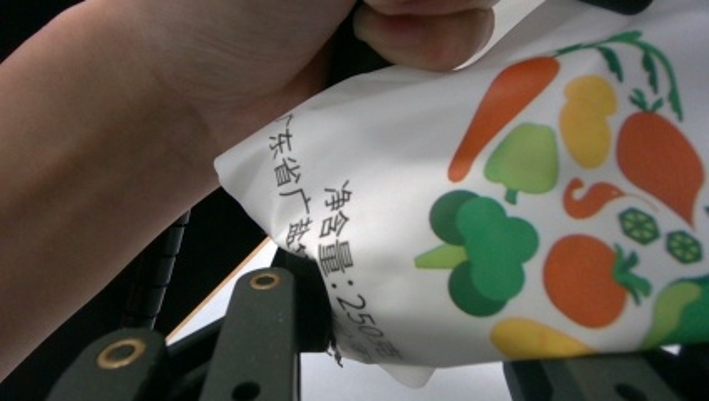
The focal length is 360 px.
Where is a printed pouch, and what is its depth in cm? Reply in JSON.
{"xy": [535, 208], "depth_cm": 6.2}
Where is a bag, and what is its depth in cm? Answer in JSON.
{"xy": [502, 208], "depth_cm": 6.4}
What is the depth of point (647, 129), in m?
0.06
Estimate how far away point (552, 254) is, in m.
0.06
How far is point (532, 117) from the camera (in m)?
0.06
